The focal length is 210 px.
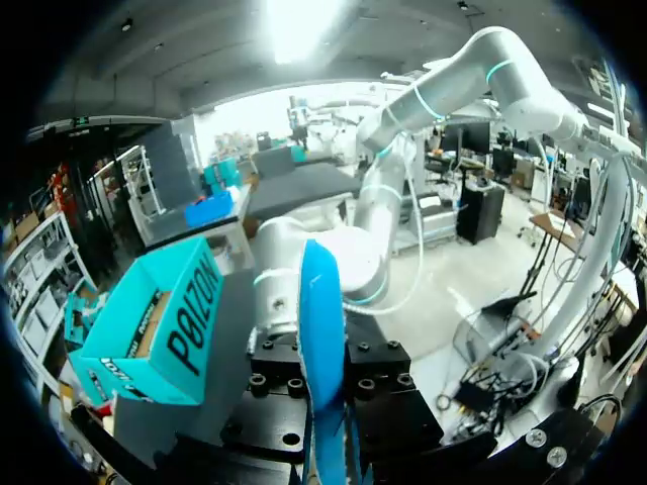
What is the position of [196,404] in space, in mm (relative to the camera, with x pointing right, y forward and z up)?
(-257, 259, -291)

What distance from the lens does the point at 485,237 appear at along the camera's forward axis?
72.56 inches

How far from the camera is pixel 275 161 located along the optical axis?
1918mm

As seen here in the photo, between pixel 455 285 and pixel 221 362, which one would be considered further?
pixel 455 285

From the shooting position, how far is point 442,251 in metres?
1.819

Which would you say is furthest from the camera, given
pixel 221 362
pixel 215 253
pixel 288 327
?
pixel 215 253

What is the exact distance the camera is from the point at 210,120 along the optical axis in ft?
14.020

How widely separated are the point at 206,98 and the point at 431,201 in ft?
18.985

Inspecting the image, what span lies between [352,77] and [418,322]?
19.369 feet

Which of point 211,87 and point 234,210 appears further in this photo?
point 211,87

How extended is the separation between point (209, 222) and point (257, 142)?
4873mm

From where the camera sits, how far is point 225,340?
0.404 m

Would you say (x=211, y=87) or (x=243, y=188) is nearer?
(x=243, y=188)

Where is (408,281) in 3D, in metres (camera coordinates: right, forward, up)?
(0.582, 1.560, -0.238)

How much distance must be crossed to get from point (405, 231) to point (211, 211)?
170.1 centimetres

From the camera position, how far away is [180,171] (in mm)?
1255

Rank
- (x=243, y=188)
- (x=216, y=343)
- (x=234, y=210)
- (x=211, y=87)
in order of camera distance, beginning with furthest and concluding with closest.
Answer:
1. (x=211, y=87)
2. (x=243, y=188)
3. (x=234, y=210)
4. (x=216, y=343)

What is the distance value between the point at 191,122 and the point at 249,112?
1656 millimetres

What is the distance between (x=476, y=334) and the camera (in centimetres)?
74.6

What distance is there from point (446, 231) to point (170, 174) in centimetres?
248.7

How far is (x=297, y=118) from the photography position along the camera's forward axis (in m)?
1.167

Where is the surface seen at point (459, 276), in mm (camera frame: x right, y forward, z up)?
(1022, 1507, -210)

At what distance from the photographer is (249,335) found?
0.413 m
